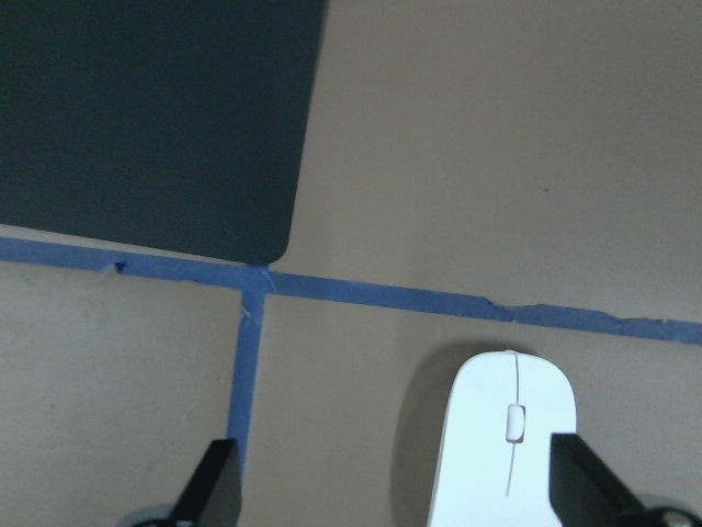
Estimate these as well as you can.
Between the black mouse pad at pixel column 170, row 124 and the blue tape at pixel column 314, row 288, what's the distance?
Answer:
91 mm
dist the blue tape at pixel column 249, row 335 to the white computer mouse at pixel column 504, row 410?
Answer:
113 mm
